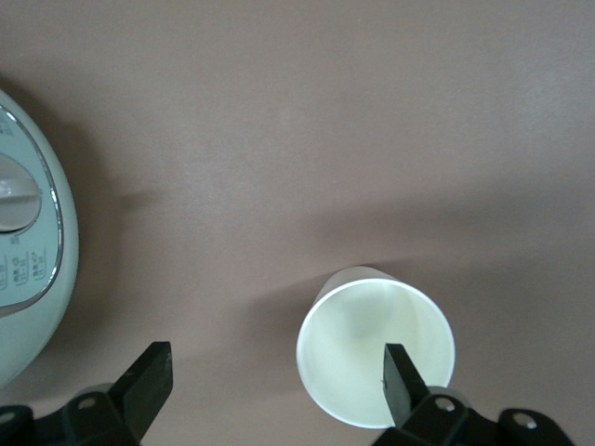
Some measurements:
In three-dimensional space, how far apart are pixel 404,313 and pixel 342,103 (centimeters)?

Looks like 14.9 cm.

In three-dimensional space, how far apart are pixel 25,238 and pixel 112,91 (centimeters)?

Looks like 12.3 cm.

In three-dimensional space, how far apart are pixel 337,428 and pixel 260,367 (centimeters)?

Looks like 7.3 cm.

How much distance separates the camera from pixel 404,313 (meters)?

Maybe 0.241 m.

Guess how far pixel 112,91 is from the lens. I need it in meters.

Its depth is about 0.256 m.

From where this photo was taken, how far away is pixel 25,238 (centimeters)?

About 19.0 cm.

